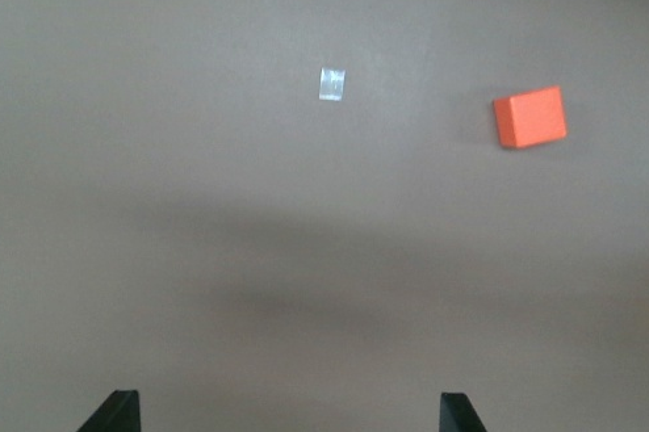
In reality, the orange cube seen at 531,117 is 6.1 centimetres wide.
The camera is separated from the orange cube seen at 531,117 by 48.6 centimetres.
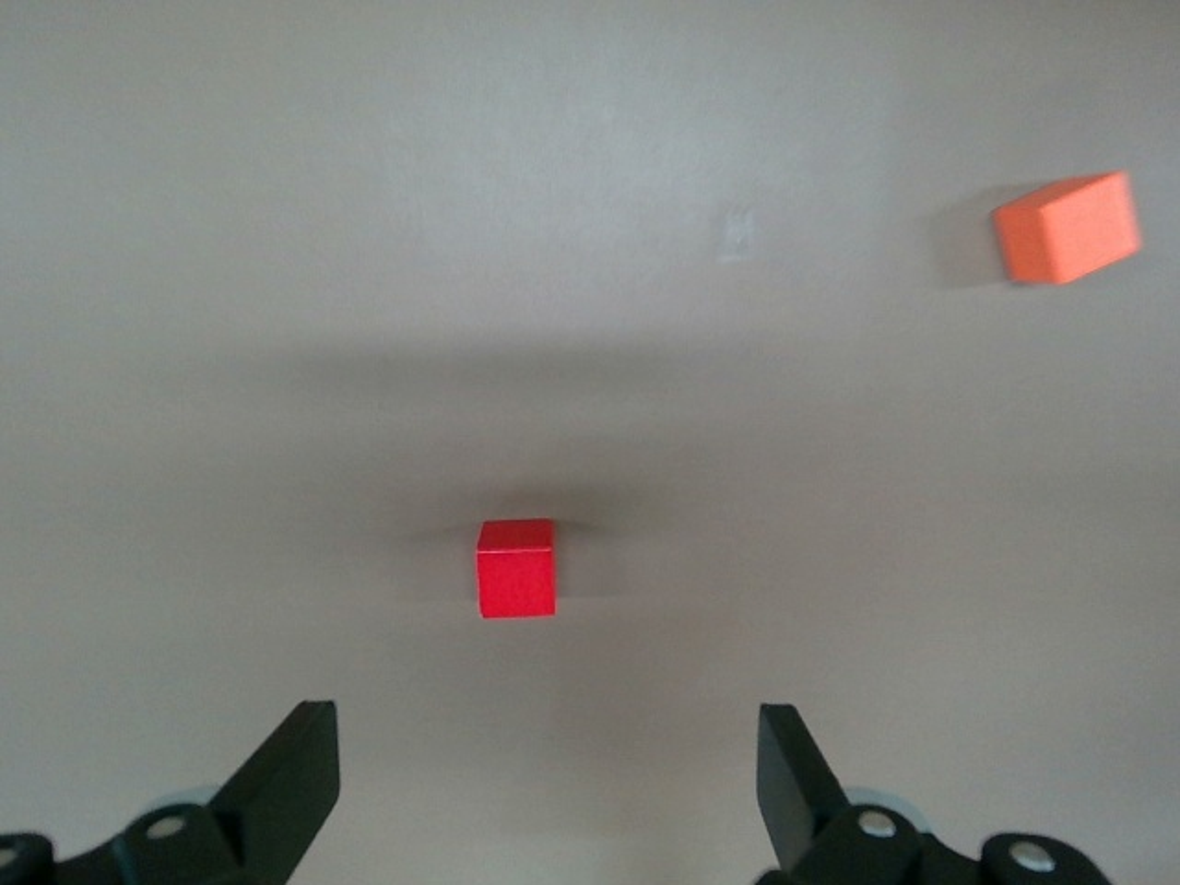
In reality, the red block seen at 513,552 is 4.7 centimetres wide.
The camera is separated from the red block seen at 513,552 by 44.4 centimetres.
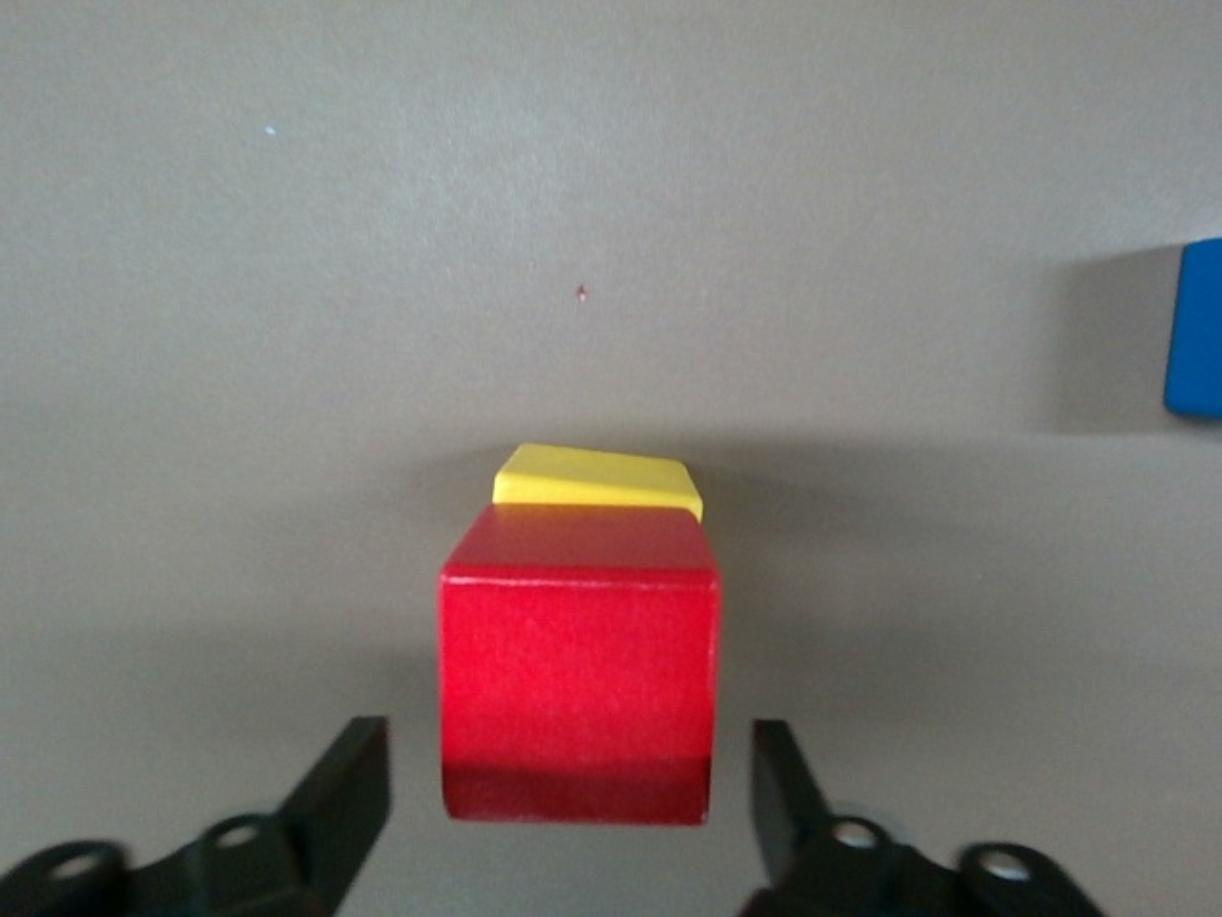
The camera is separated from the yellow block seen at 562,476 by 18.9 centimetres.
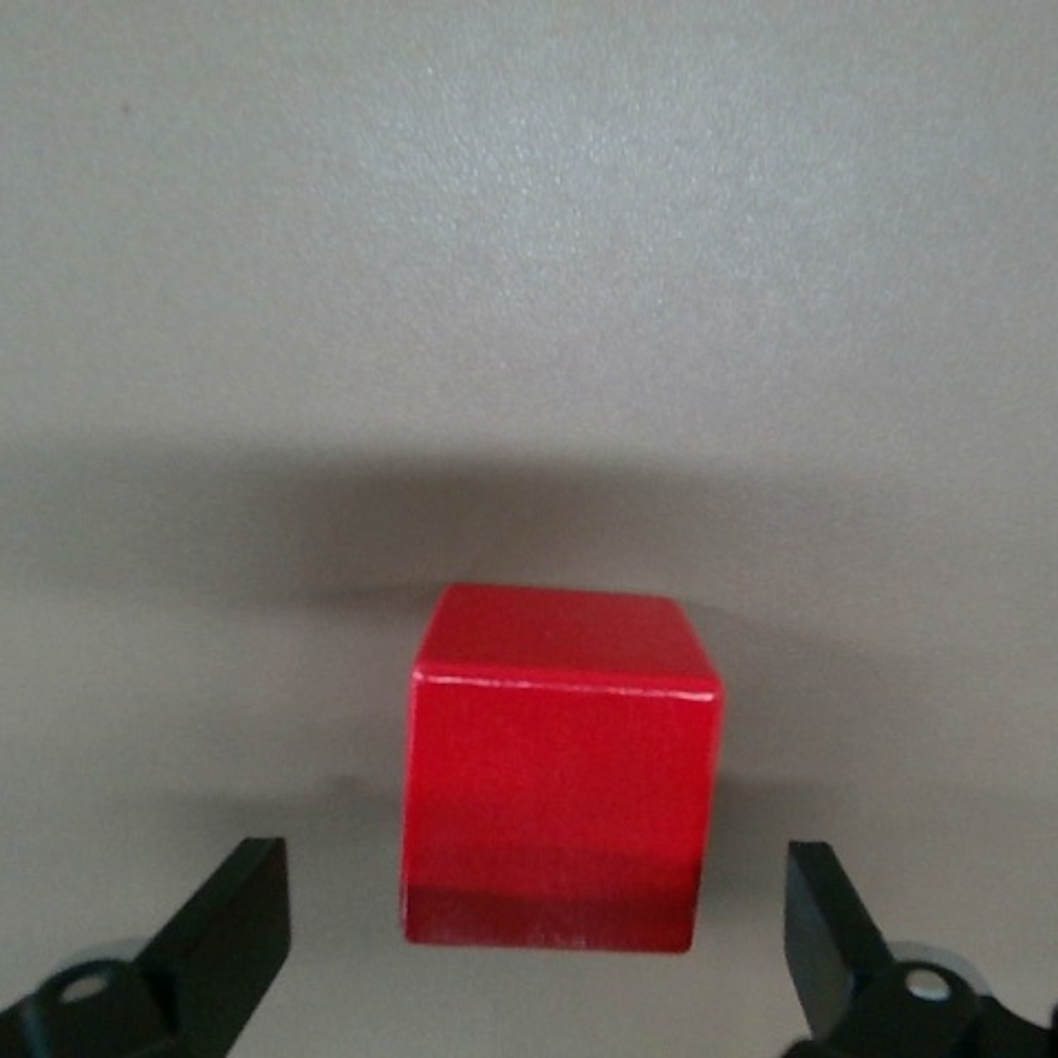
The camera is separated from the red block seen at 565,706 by 12.1 centimetres.
